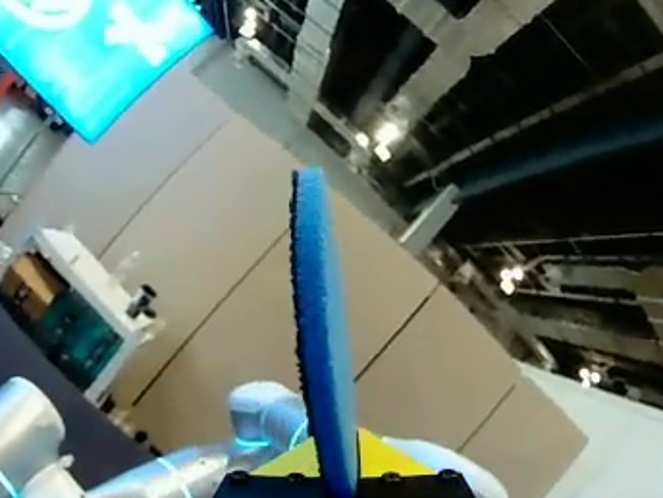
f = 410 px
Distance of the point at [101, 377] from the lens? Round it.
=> Depth: 1.6 m.
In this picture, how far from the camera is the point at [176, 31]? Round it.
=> Maybe 1.3 m.
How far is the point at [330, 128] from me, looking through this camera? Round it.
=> The point at [330, 128] sits about 8.1 m away.
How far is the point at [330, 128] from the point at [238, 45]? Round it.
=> The distance is about 2.9 m.
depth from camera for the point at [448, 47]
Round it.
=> Somewhere near 4.6 m.
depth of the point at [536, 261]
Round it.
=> That's 6.6 m.
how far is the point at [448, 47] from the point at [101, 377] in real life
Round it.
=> It comes to 5.0 m.
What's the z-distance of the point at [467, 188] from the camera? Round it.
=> Around 6.5 m.
